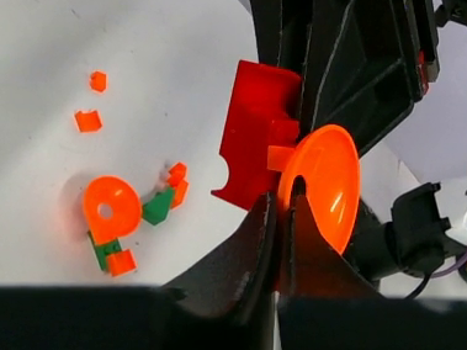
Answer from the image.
How far must the end effector move forward until its tips are level with the small green brick at (155, 210)?
13.0 centimeters
how far sideways is the small green brick at (155, 210) from the tool tip
Left 11.9 centimeters
